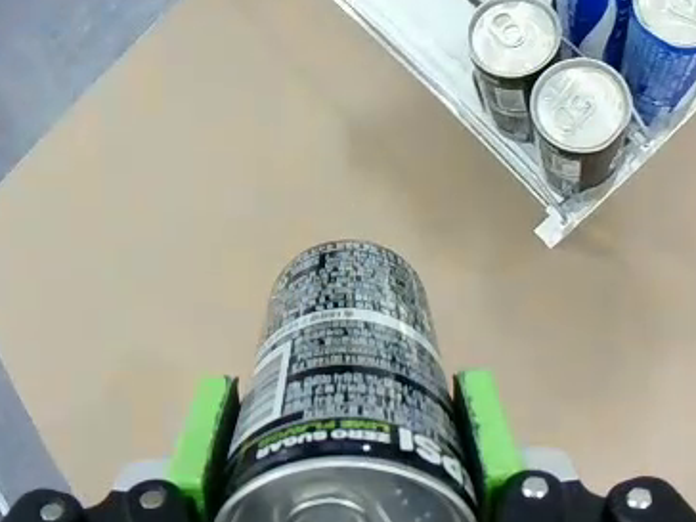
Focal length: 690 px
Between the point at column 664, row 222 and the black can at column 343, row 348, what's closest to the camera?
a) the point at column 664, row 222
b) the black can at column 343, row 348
b
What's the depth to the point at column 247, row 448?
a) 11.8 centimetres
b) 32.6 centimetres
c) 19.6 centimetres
a
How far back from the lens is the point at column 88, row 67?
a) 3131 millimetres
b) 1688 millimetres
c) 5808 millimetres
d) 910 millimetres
b
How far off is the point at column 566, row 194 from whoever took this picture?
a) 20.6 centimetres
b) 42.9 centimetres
b
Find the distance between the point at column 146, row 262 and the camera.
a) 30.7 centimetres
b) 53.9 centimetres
b
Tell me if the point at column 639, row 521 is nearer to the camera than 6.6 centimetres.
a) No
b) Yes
a
